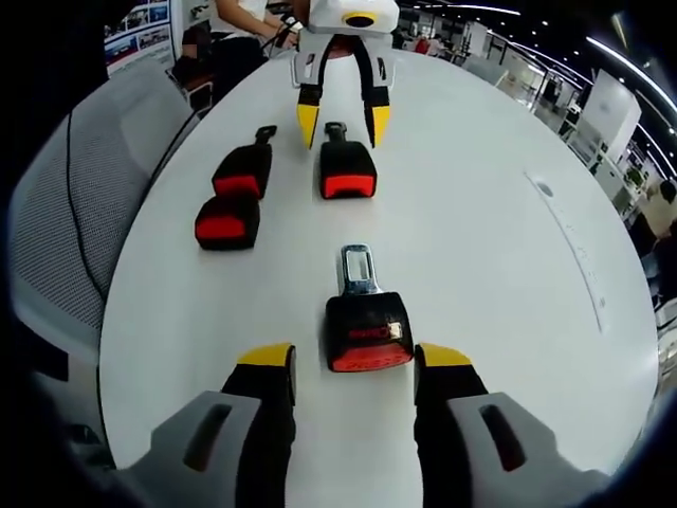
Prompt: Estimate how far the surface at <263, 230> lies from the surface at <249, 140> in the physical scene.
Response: 17.5 cm.

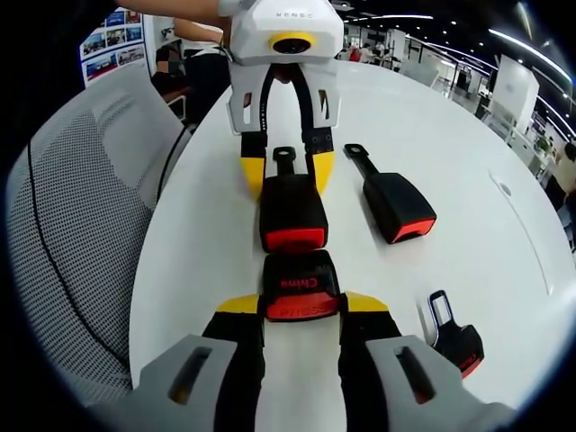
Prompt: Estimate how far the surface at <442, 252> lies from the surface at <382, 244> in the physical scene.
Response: 7.3 cm.

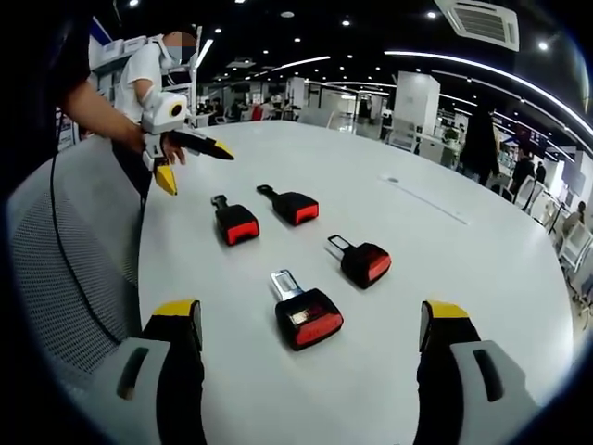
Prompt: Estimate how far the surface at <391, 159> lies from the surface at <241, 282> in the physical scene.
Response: 84.5 cm.

